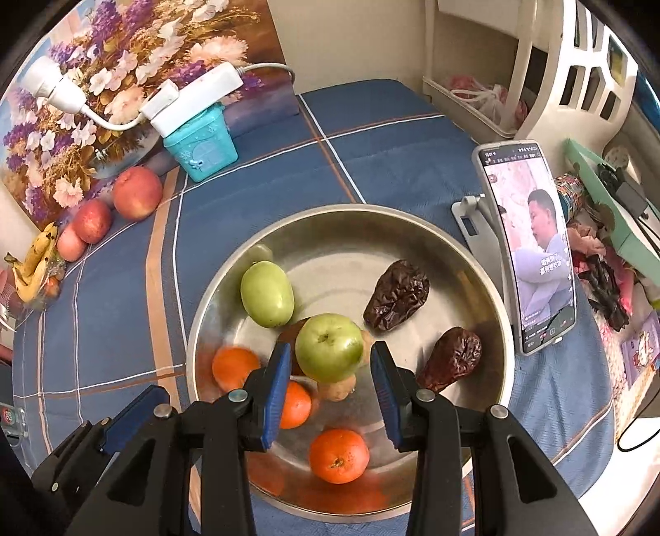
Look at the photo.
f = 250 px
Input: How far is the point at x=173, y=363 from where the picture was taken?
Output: It's 7.9 in away.
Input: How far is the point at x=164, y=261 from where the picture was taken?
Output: It's 9.5 in away.
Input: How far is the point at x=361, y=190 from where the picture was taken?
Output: It's 9.6 in away.
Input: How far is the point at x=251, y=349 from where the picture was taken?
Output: It's 7.7 in away.
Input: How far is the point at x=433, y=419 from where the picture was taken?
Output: It's 2.6 in away.
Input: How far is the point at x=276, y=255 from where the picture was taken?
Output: It's 8.2 in away.
